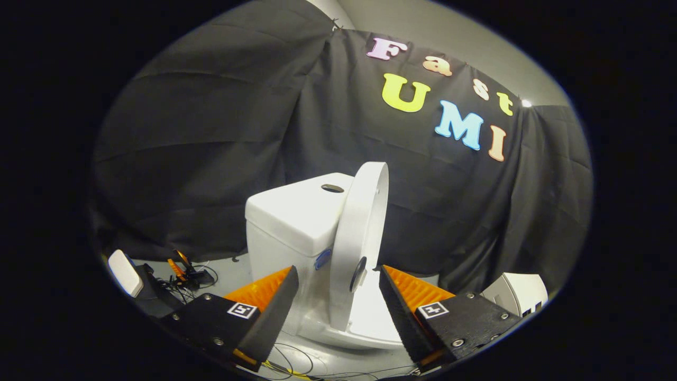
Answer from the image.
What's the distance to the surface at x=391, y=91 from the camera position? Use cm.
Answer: 93.1 cm
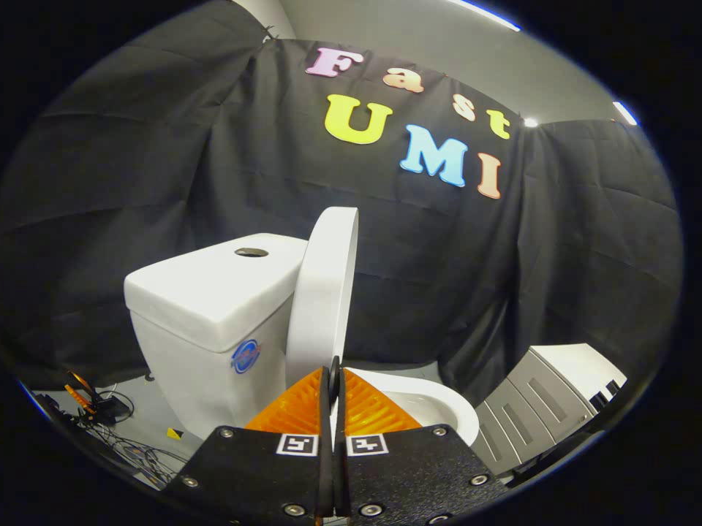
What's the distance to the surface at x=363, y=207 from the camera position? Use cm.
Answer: 107.1 cm
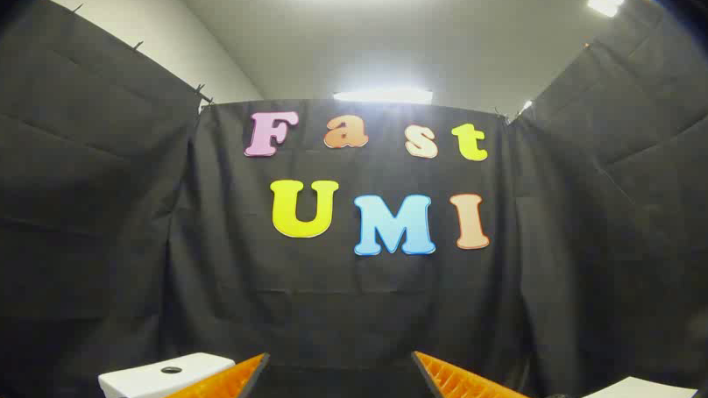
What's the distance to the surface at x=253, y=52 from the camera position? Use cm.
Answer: 293.8 cm
